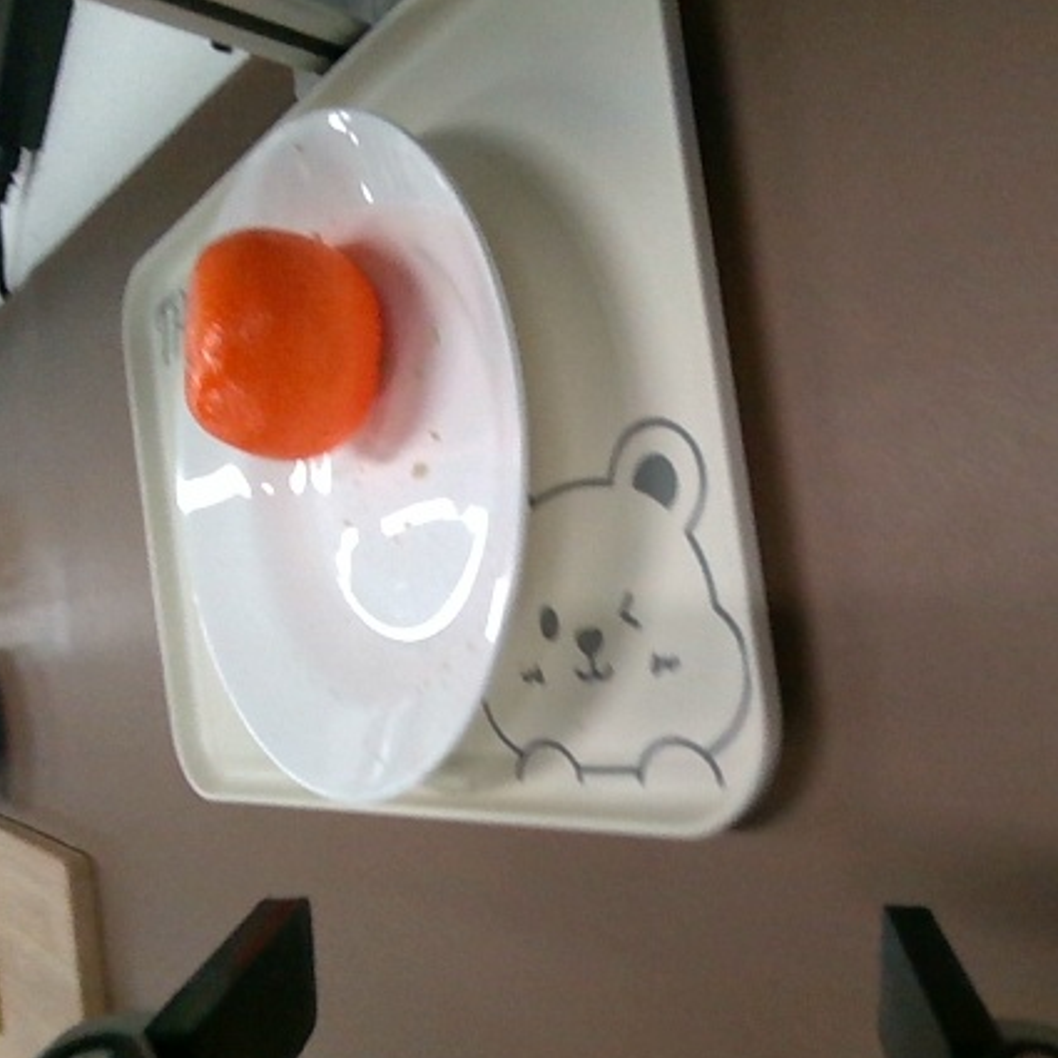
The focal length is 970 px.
The vertical direction in the picture that takes the tray at x=538, y=85 to the orange at x=282, y=309 is down.
In this photo, the way the orange at x=282, y=309 must go, left or right, to reach the cutting board at x=46, y=934 is left.
Sliding the tray at x=538, y=85 over to the cutting board at x=46, y=934 would move it in the image in this vertical direction: down.
